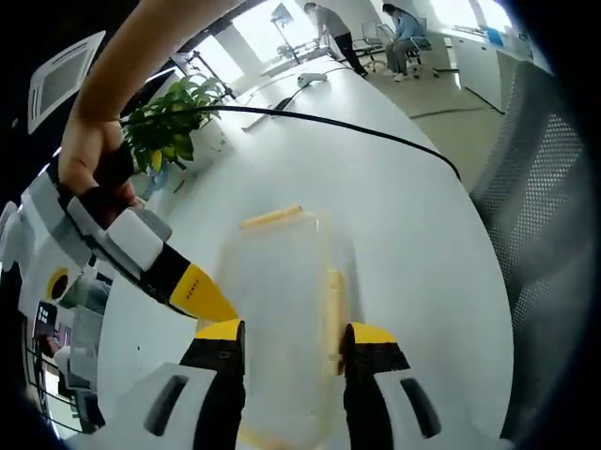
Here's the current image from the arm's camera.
What's the z-distance of the surface at (x=253, y=161) from the camera? Use a full sentence.
Answer:
The surface at (x=253, y=161) appears at a camera distance of 42.2 centimetres.
What is the distance between the camera and the surface at (x=337, y=207)? Use a full sentence.
Answer:
From where the picture was taken, the surface at (x=337, y=207) is about 23.9 centimetres away.
what's the real distance the surface at (x=438, y=103) to the surface at (x=251, y=377)
Use a full sentence.
Answer:
The 3D distance between the surface at (x=438, y=103) and the surface at (x=251, y=377) comes to 258.9 centimetres.
distance camera the surface at (x=292, y=254)
Use a full sentence.
Answer:
The surface at (x=292, y=254) sits 23.2 centimetres from the camera.
Distance of the surface at (x=190, y=153) from camera < 120 centimetres? Reply YES or NO.
Answer:
YES
Which of the surface at (x=438, y=103) and the surface at (x=251, y=377) is at the greater distance from the camera? Use a full sentence.
Answer:
From the camera's viewpoint, the farther of the surface at (x=438, y=103) and the surface at (x=251, y=377) is the surface at (x=438, y=103).
What's the depth of the surface at (x=422, y=199) in this frame? Use a full sentence.
Answer:
The camera is separated from the surface at (x=422, y=199) by 18.8 centimetres.
Estimate the real-world distance between the surface at (x=337, y=207) and the surface at (x=190, y=153). Use a full sentence.
Answer:
Going straight from the surface at (x=337, y=207) to the surface at (x=190, y=153) covers 48.6 centimetres.
